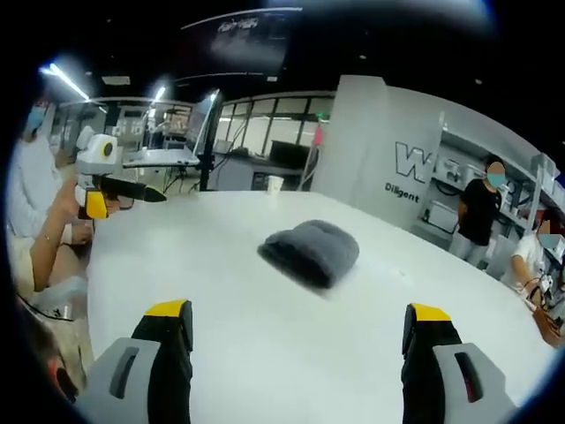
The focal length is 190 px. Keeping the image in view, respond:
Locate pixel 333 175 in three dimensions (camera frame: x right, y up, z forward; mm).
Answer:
(629, 693, 2774)

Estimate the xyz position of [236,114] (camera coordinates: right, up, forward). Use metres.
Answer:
(-1.723, 3.254, 4.890)

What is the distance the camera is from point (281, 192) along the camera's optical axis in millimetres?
991

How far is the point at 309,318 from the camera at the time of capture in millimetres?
243

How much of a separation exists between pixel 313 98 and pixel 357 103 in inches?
57.79

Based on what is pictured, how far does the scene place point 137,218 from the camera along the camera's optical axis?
1.143 ft

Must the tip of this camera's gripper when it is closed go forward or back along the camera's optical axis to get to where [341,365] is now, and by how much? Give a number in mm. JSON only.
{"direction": "forward", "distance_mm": 44}

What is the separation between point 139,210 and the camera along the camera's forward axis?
1.268ft

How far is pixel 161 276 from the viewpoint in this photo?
230mm

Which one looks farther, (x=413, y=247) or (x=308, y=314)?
(x=413, y=247)

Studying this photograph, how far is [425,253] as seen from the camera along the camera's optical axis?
24.87 inches

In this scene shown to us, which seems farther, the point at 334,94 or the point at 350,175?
the point at 334,94

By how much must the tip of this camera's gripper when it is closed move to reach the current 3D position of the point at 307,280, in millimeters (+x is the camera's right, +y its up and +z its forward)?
(17, -54, 202)

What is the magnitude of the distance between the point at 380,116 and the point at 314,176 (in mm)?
1437

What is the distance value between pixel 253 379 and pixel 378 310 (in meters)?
0.241

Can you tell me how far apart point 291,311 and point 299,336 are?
0.149 ft

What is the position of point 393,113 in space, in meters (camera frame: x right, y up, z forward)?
(1.484, 1.574, 2.128)

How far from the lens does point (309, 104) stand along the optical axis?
351.2 cm

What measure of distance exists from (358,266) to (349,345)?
0.245m

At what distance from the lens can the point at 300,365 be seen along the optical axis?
16.6 cm

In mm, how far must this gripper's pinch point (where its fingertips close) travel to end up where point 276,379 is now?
116

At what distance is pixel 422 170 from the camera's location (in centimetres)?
205.8

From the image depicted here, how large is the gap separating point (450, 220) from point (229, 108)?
633.2 cm

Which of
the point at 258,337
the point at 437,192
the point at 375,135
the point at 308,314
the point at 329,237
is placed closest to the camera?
the point at 258,337

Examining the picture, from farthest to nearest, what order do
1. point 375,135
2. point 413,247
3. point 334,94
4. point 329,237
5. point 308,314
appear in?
point 334,94
point 375,135
point 413,247
point 329,237
point 308,314

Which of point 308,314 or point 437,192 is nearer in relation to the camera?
point 308,314

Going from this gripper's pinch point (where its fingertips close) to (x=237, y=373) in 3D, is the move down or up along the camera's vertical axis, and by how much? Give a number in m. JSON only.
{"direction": "down", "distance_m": 0.102}
